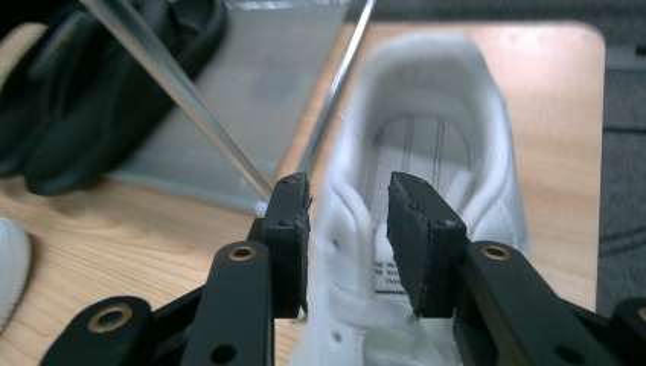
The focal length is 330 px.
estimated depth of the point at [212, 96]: 12.9 in
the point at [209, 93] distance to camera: 13.0 in
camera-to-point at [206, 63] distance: 13.9 in
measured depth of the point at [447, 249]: 2.9 in
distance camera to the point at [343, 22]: 12.8 in
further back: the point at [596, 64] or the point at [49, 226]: The point at [49, 226]
